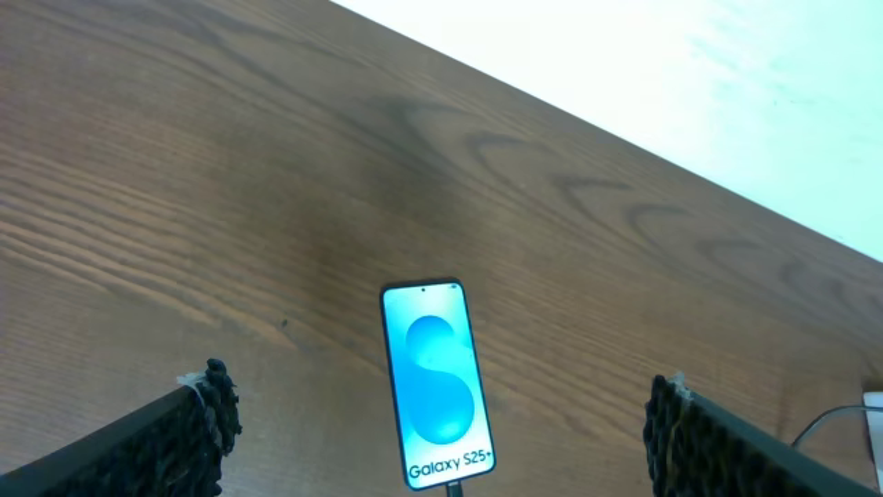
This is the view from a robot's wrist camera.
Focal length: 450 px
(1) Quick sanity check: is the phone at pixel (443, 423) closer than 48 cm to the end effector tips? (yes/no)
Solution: Yes.
